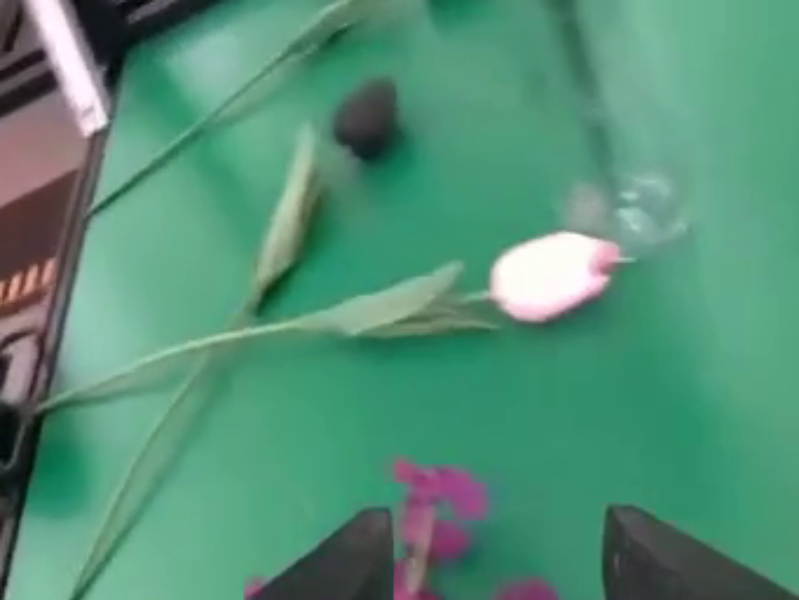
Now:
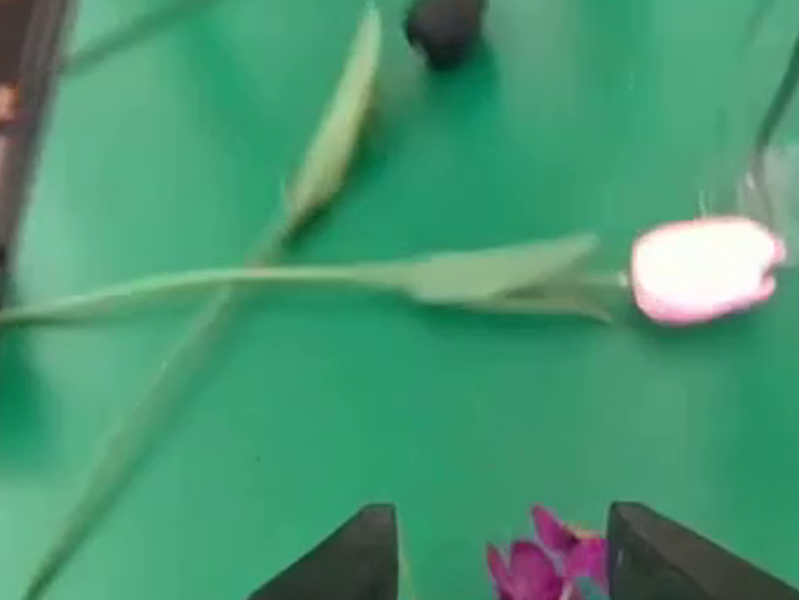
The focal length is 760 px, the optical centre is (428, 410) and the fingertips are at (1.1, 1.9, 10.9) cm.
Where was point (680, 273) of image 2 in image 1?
[531, 282]
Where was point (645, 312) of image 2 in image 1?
[513, 316]
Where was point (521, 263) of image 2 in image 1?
[410, 295]
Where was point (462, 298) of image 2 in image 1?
[378, 329]
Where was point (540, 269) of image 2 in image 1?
[426, 294]
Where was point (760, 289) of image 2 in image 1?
[596, 282]
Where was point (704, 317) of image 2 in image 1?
[557, 311]
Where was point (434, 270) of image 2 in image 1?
[351, 311]
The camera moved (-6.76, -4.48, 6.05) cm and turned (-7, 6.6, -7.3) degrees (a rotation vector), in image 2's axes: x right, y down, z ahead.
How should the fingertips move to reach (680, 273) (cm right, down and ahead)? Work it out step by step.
Same point in image 1: (531, 282)
Lens distortion: small
Corrected for the turn = (531, 282) rotated by (7, -6.6, 7.3) degrees = (466, 195)
Shift in x = 466 - 680 = -214 px
Pixels from centre = 466 - 428 = 38 px
Depth = (focal length * move right - pixels from centre * move ahead) / shift = (760 * (-6.76) - 38 * 6.05) / (-214) = (-5137.6 - 229.9) / (-214) = -5367.5 / (-214) = 25.1 cm
Right of the camera = (x - centre x) * depth / focal length = (680 - 428) * 25.1 / 760 = 8.3 cm
Down from the camera = (y - centre y) * depth / focal length = (273 - 410) * 25.1 / 760 = -4.5 cm
Offset = (right, down, depth) - fingertips = (8.3, -4.5, 25.1) - (1.1, 1.9, 10.9) = (7.2, -6.4, 14.2) cm
Would closing now pinch that exact spot? no
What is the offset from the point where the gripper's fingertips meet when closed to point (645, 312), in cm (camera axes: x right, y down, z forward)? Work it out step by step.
Same point in image 1: (513, 316)
Lens distortion: small
Corrected for the turn = (513, 316) rotated by (7, -6.6, 7.3) degrees = (444, 227)
Shift in x = 444 - 645 = -201 px
Pixels from centre = 444 - 428 = 16 px
Depth = (focal length * move right - pixels from centre * move ahead) / shift = (760 * (-6.76) - 16 * 6.05) / (-201) = (-5137.6 - 96.8) / (-201) = -5234.4 / (-201) = 26.0 cm
Right of the camera = (x - centre x) * depth / focal length = (645 - 428) * 26.0 / 760 = 7.4 cm
Down from the camera = (y - centre y) * depth / focal length = (312 - 410) * 26.0 / 760 = -3.4 cm
Offset = (right, down, depth) - fingertips = (7.4, -3.4, 26.0) - (1.1, 1.9, 10.9) = (6.3, -5.3, 15.1) cm
Would closing now pinch that exact spot? no
